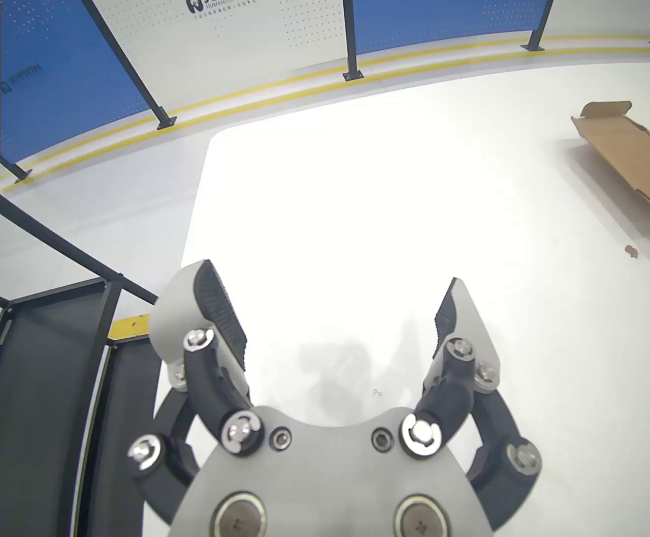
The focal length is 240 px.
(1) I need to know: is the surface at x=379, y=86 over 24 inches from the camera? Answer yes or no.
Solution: Yes
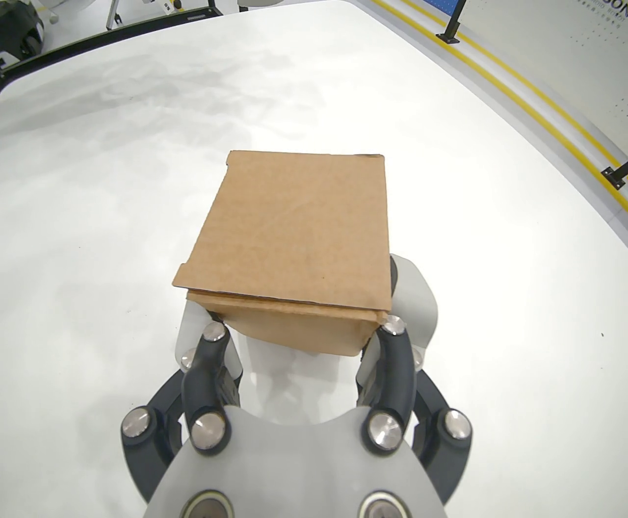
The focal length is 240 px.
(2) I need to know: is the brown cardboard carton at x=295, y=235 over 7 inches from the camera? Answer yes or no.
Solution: No
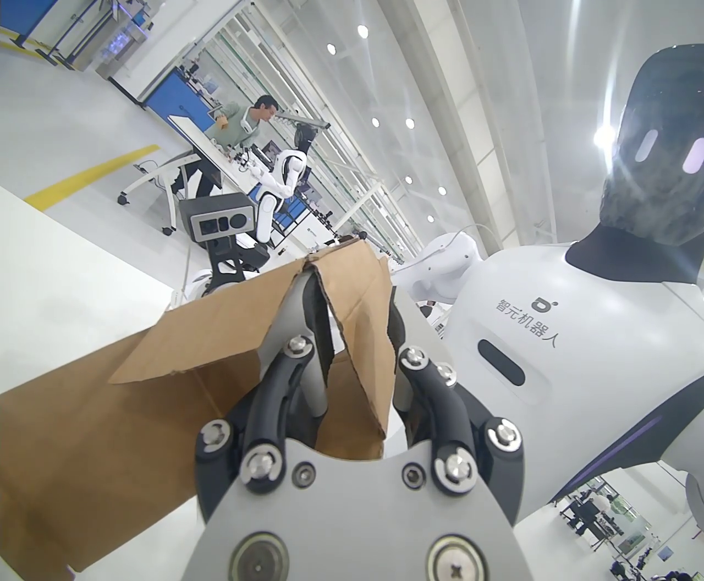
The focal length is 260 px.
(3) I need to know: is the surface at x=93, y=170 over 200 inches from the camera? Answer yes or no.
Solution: No
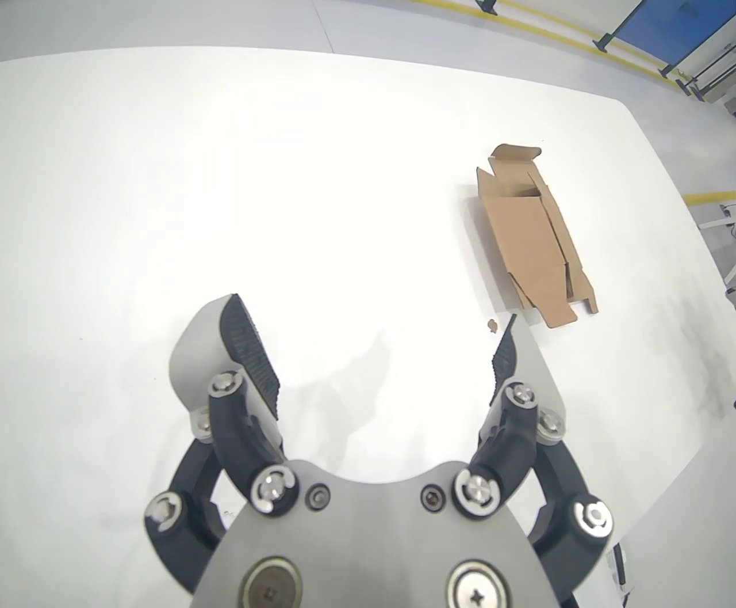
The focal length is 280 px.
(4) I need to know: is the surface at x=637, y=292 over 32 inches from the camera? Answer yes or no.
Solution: No
